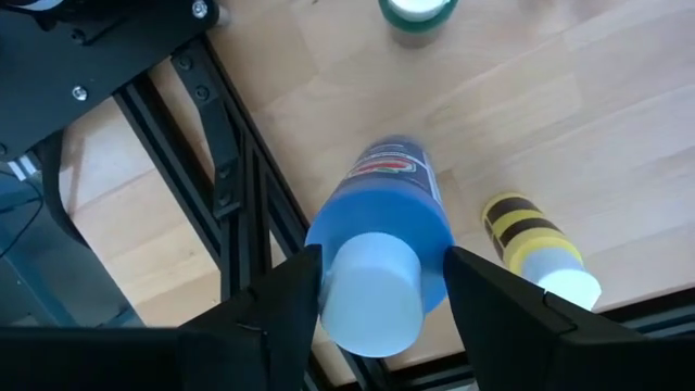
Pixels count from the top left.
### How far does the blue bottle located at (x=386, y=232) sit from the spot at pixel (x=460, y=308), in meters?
~0.030 meters

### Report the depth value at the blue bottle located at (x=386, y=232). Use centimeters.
~10.7 centimeters

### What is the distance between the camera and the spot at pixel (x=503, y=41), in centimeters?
~20.7 centimeters

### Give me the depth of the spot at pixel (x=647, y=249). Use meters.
~0.230 meters

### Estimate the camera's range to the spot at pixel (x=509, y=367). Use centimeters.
~7.0 centimeters

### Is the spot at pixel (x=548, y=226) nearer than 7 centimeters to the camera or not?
No

